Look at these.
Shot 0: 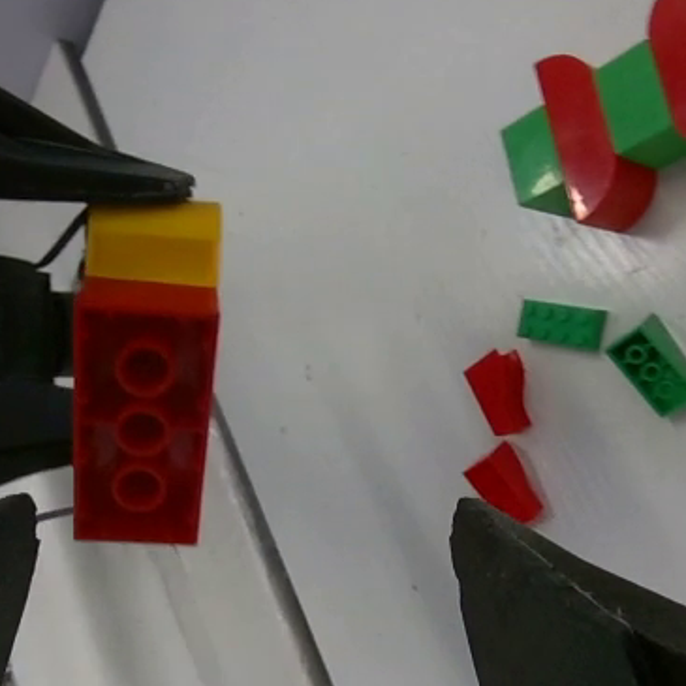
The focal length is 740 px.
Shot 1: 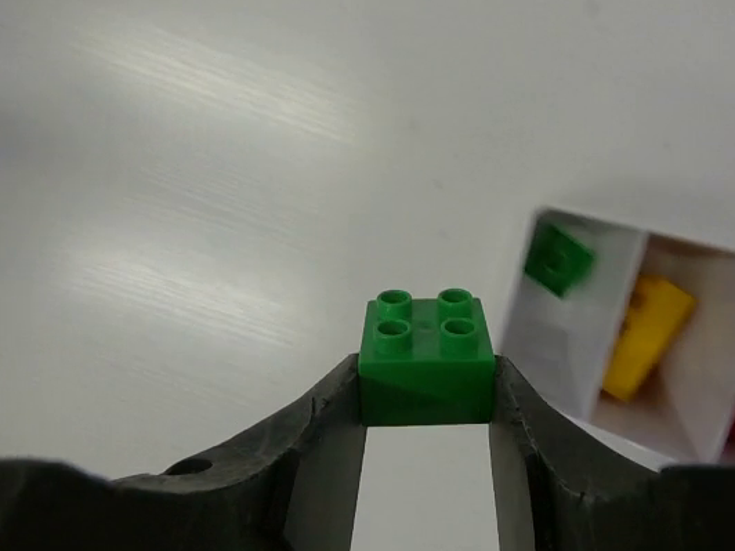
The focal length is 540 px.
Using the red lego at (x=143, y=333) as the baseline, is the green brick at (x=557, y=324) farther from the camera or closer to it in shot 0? farther
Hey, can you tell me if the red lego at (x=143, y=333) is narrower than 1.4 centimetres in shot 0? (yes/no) no
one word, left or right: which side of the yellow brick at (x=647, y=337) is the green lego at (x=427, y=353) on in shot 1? left
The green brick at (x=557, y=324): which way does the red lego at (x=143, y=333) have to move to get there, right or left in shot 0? right
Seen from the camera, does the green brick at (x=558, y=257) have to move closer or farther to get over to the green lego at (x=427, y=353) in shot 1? closer
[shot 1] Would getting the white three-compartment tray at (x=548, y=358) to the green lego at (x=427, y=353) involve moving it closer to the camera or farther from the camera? closer
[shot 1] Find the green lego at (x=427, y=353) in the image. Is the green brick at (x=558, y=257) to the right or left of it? right
